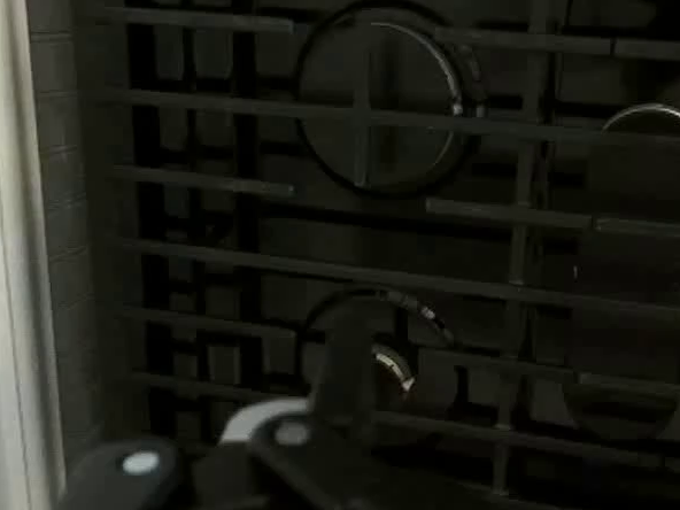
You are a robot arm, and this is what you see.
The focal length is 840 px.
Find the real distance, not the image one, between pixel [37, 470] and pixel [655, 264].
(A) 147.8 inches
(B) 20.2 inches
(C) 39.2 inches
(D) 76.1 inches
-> B
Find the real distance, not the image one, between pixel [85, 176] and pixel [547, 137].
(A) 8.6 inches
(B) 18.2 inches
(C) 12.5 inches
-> C
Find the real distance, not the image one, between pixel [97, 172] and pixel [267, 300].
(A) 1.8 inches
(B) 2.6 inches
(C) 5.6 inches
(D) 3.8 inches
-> C
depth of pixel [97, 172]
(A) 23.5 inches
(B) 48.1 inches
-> A
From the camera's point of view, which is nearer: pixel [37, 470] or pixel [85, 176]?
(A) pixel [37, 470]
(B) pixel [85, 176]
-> B
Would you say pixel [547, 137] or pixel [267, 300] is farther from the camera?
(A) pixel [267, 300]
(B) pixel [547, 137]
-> A
